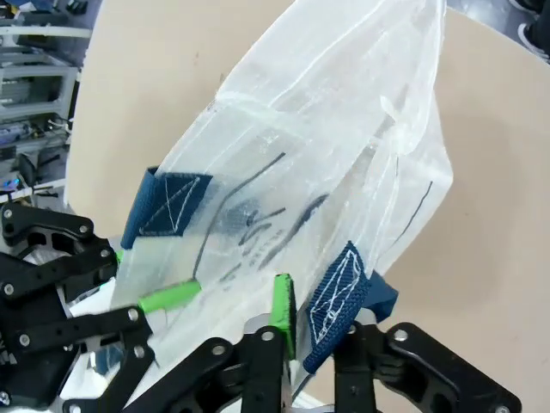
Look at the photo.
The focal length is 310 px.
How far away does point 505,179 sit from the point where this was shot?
27.2 cm.
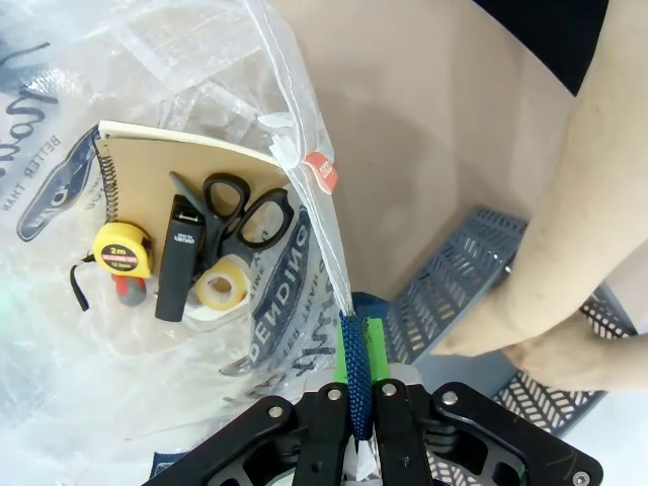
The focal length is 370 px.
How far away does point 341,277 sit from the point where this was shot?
11.8 cm.
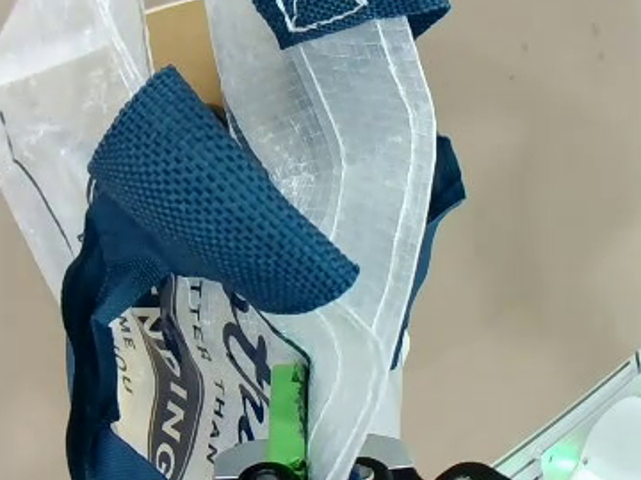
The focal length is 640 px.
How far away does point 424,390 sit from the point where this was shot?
44.5 cm.
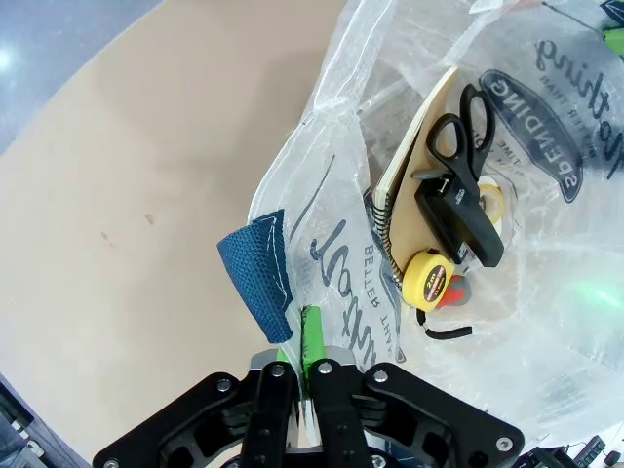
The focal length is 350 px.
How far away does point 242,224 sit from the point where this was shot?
35.5 cm.
